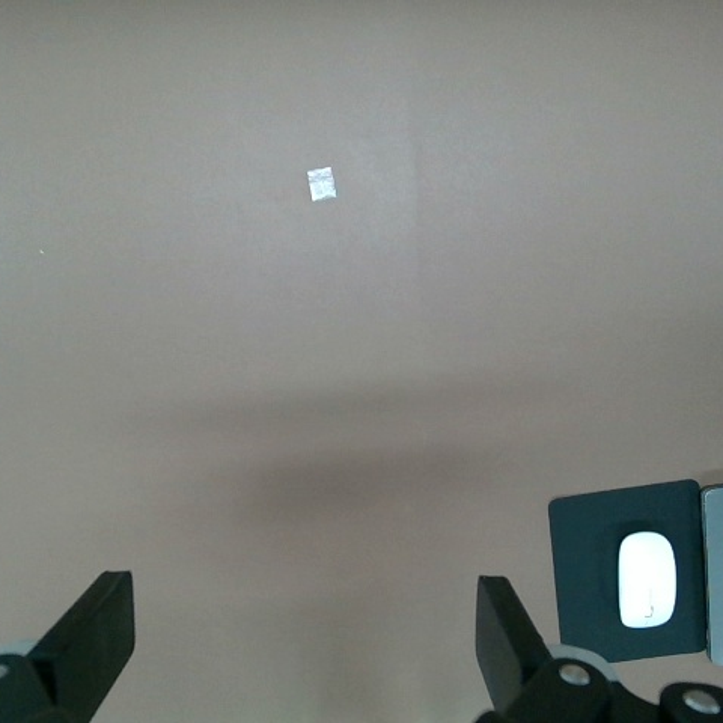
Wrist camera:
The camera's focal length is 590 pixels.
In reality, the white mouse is 61mm wide.
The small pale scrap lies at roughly 576mm from the camera.
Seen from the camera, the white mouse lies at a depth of 623mm.
